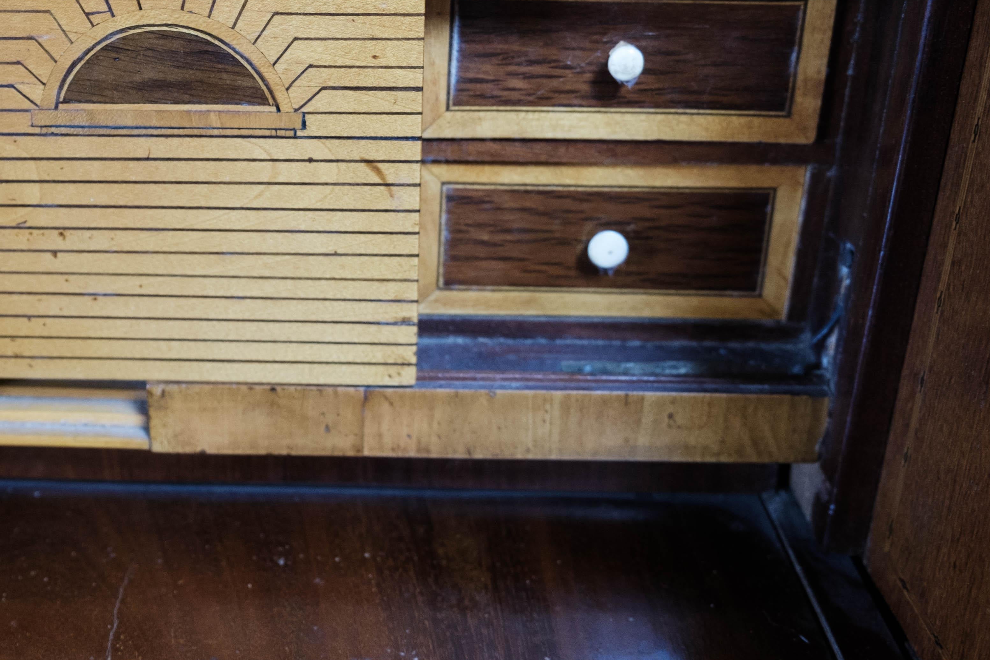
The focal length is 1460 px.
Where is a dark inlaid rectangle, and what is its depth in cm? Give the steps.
Position in the image: (649, 24)
Edge pixels: (454, 51), (796, 55)
Size in the image = sqrt((796 - 454)^2 + (55 - 51)^2) = 342 px
Physical size: about 11.2 cm
Depth = focal length * physical size / size in the image = 1460 * 11.2 / 342 = 47.8 cm
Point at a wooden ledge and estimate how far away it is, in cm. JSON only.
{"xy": [155, 413], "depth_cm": 50.0}
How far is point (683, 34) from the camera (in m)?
0.476
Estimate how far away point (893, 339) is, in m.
0.459
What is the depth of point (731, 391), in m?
0.494
